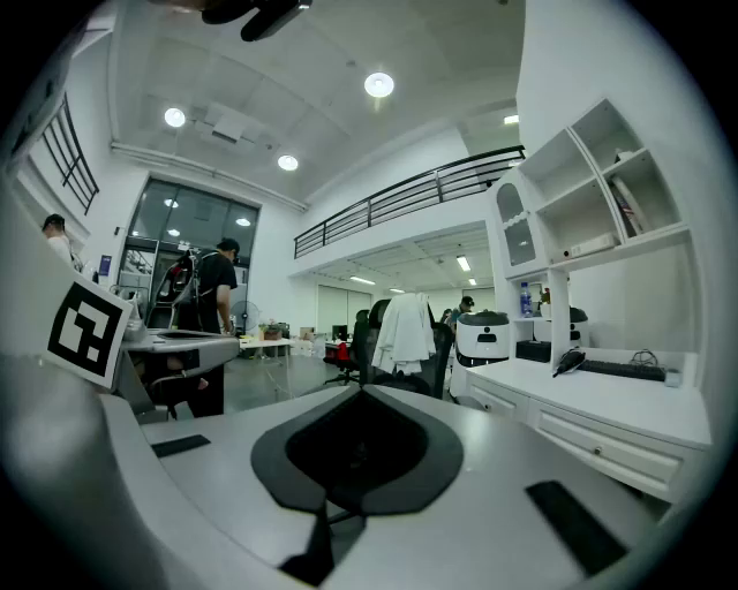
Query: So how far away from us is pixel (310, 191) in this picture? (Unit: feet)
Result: around 15.6 feet
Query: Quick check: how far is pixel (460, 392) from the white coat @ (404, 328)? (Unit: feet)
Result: around 3.8 feet
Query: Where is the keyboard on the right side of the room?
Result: The keyboard is on the white desk, under the shelves.
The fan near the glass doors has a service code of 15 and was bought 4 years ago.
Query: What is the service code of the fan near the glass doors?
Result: The fan's service code is 15.
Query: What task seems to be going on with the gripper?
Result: No clear task; it isn't holding anything.
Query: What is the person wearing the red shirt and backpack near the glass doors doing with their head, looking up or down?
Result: Down, but the shirt is black, not red.
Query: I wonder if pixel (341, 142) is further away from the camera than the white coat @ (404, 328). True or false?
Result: true
